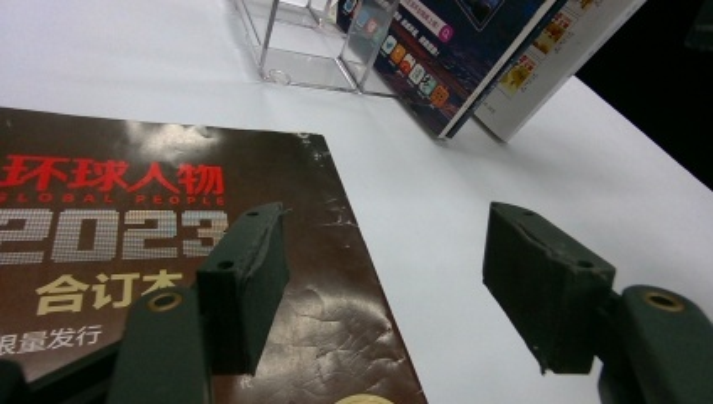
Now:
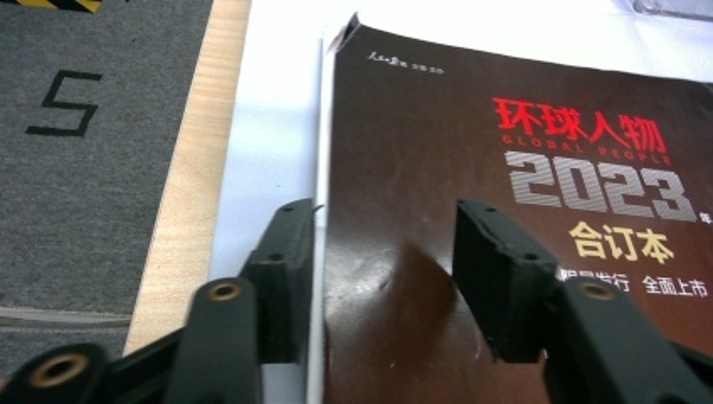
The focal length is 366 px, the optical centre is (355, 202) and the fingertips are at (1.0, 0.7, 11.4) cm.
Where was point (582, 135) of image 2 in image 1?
[120, 185]
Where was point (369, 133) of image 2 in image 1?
out of view
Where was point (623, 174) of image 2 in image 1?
[156, 218]
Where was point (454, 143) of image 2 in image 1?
out of view
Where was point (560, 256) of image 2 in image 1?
[5, 320]
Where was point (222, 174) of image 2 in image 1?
out of view
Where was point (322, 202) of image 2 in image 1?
out of view
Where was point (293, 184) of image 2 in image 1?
out of view
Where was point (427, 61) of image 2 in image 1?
out of view
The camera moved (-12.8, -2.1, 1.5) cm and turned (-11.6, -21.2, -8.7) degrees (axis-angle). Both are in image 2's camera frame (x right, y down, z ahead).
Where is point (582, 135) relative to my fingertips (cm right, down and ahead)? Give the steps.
Match in image 1: (120, 185)
Lens distortion: small
With the camera's turn undone = (120, 185) rotated by (11.6, 21.2, 8.7) degrees = (285, 94)
Parallax in x = 285 - 582 = -297 px
Pixels from centre = 285 - 355 = -70 px
Depth = (focal length * move right - pixels from centre * move ahead) / parallax = (366 * (-12.8) - (-70) * 1.5) / (-297) = (-4684.8 - (-105)) / (-297) = -4579.8 / (-297) = 15.4 cm
Right of the camera = (x - centre x) * depth / focal length = (582 - 355) * 15.4 / 366 = 9.6 cm
Down from the camera = (y - centre y) * depth / focal length = (135 - 202) * 15.4 / 366 = -2.8 cm
From the fingertips = (right, down, depth) - fingertips = (9.6, -2.8, 15.4) - (1.0, 0.7, 11.4) = (8.6, -3.5, 4.0) cm
Between the fingers? no
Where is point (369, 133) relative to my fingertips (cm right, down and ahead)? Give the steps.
Match in image 1: out of view, so can't triangulate
Estimated depth: about 13.3 cm
Right of the camera = (x - centre x) * depth / focal length = (369 - 355) * 13.3 / 366 = 0.5 cm
Down from the camera = (y - centre y) * depth / focal length = (133 - 202) * 13.3 / 366 = -2.5 cm
From the fingertips = (right, down, depth) - fingertips = (0.5, -2.5, 13.3) - (1.0, 0.7, 11.4) = (-0.5, -3.2, 1.9) cm
Between the fingers? no
